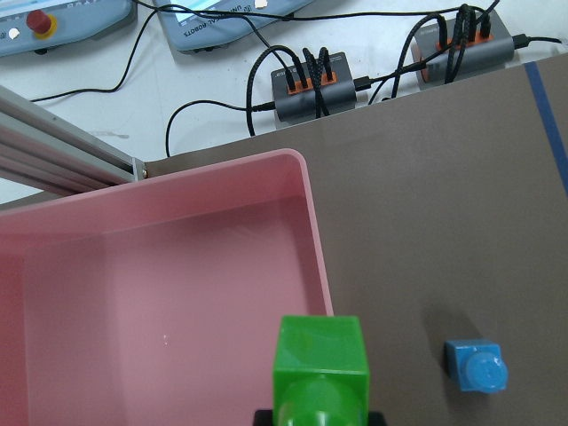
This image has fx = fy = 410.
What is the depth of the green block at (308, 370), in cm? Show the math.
Physical size ~ 3.0 cm
Endpoints: (272, 370), (368, 370)
Size in the image = 368 - 272 = 96 px
Depth = focal length * physical size / size in the image = 410 * 3.0 / 96 = 12.8 cm
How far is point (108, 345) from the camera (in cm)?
38.8
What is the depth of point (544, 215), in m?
0.341
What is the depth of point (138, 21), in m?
0.580
